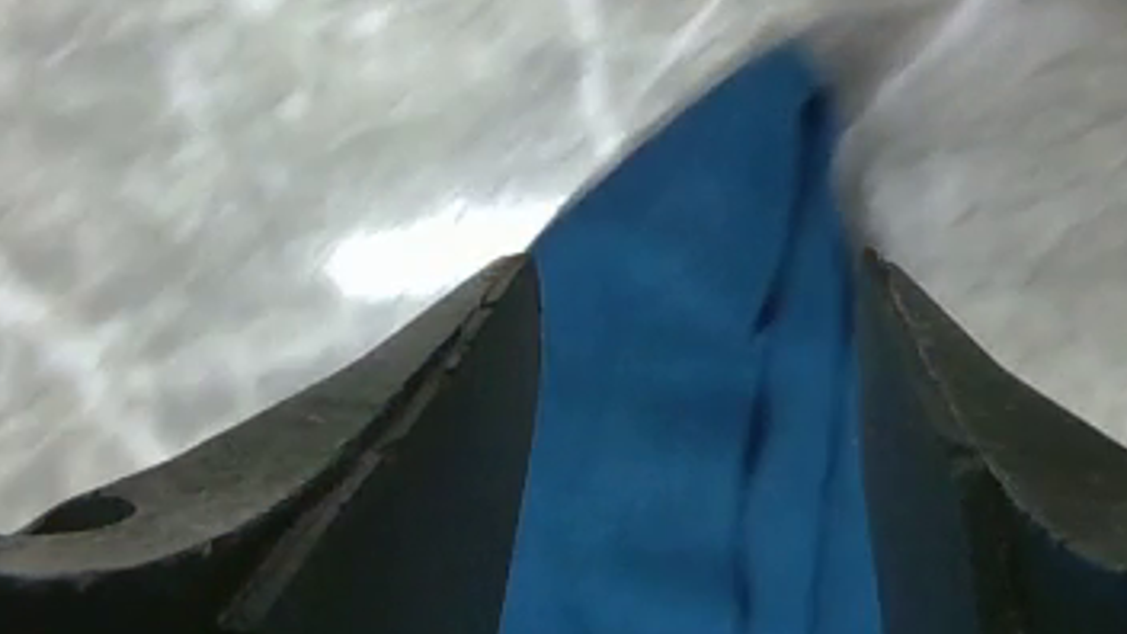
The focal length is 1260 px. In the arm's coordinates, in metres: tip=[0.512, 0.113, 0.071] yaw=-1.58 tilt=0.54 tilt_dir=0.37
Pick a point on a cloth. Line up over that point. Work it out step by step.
Cloth: pixel (696, 427)
Spot straight below the gripper: (776, 136)
Gap right in the image ~ -0.012 m
Gap up in the image ~ -0.051 m
Image right, in the arm's axes = (cos(yaw), sin(yaw)) = (cos(-1.58), sin(-1.58)) = (-0.009, -1.000)
Image up, in the arm's axes = (-sin(yaw), cos(yaw)) = (1.000, -0.009)
Move = gap right * image right + gap up * image up = -0.012 * (-0.009, -1.000) + (-0.051) * (1.000, -0.009) = (-0.051, 0.012) m
Goal = tip + move = (0.512, 0.113) + (-0.051, 0.012) = (0.461, 0.125) m
Length of the move = sqrt((-0.051)**2 + 0.012**2) = 0.052 m
Lined up before moving (within 0.02 m)? 0.052 >= 0.02, so no
